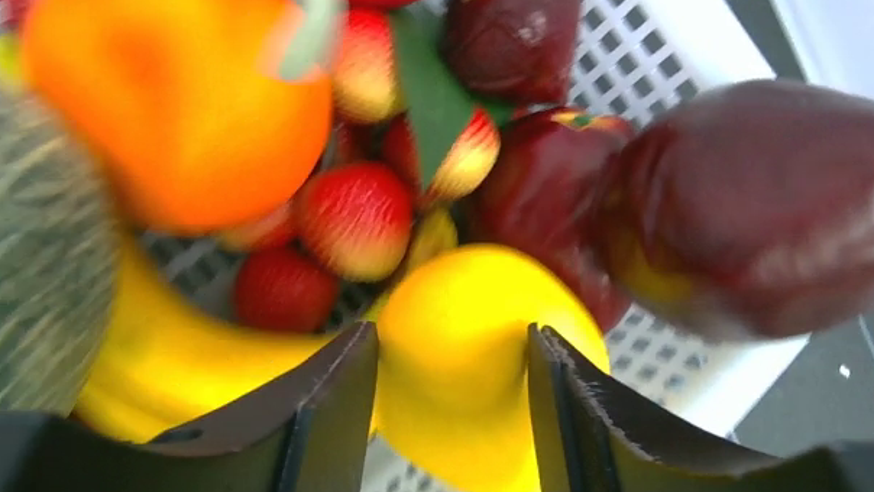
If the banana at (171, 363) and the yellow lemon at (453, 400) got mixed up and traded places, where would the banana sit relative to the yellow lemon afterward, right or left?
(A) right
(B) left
A

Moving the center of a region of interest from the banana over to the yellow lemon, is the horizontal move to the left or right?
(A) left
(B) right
B

